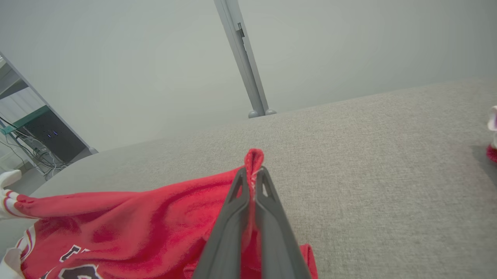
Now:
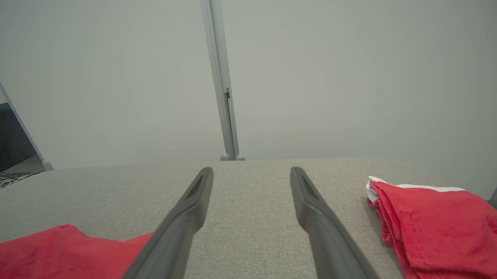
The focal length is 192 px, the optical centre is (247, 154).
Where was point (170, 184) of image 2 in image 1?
[180, 158]
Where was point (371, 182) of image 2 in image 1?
[496, 116]
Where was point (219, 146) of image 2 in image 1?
[245, 101]
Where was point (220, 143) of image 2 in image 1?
[244, 98]
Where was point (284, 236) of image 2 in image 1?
[336, 230]
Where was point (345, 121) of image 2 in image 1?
[412, 32]
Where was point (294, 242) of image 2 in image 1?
[356, 241]
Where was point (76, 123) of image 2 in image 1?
[100, 104]
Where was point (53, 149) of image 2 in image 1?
[92, 134]
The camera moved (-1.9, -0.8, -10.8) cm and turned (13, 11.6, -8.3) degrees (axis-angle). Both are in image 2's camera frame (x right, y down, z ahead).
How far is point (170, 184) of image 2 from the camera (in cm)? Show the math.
Same point in image 1: (180, 158)
Lens distortion: small
Corrected for the turn = (180, 158) rotated by (-13, -11.6, 8.3) degrees = (127, 191)
Shift in x = 127 − 170 = -43 px
Pixels from centre = 127 − 247 = -120 px
Depth = (focal length × move right − pixels from centre × move ahead) / shift = (192 × (-1.9) − (-120) × (-10.8)) / (-43) = (-364.8 − 1296) / (-43) = -1660.8 / (-43) = 38.6 cm
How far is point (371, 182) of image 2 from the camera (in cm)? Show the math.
Same point in image 1: (496, 116)
Lens distortion: too large to triangulate
Estimated depth ≈ 27.8 cm
